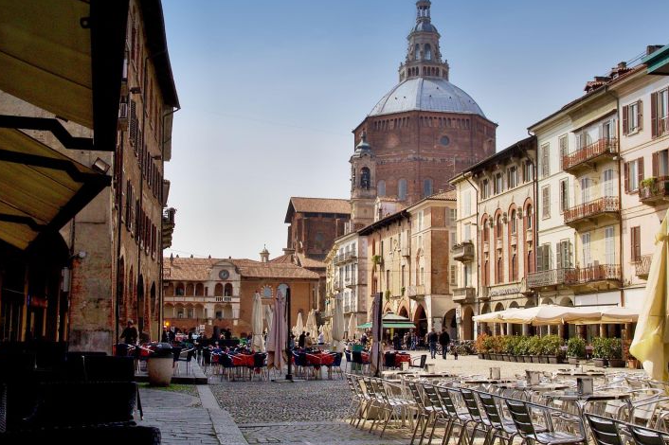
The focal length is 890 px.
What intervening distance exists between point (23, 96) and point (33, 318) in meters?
24.2

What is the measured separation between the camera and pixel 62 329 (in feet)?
88.4

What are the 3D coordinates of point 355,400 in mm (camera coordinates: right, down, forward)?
(327, 2737, 13709)

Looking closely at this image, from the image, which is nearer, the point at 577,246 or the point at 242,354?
the point at 242,354

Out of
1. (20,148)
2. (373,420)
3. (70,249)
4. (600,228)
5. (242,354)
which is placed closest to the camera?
(20,148)

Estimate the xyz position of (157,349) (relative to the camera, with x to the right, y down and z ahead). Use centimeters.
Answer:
(-393, 284, 1970)

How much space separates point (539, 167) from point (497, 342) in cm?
933

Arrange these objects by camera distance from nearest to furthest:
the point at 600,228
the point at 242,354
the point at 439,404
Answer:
the point at 439,404
the point at 242,354
the point at 600,228

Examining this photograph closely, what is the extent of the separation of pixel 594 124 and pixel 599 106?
921 millimetres

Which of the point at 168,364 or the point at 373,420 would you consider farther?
the point at 168,364

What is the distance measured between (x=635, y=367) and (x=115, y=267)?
67.9 ft

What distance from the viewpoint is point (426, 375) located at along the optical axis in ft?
46.6

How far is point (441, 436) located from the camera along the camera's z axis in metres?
11.9

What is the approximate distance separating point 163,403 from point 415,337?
46.0m

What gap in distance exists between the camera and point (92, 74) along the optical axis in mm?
3419

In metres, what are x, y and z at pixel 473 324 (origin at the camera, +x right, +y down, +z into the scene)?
(8.78, 6.45, 56.56)

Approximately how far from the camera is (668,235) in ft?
37.6

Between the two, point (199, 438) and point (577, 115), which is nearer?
point (199, 438)

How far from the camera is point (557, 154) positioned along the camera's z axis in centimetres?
4364

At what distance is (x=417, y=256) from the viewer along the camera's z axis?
6857 centimetres

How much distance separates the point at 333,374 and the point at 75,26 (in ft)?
86.9

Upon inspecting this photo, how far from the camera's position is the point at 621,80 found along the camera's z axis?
36701 mm

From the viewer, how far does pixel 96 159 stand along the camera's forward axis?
59.9 feet
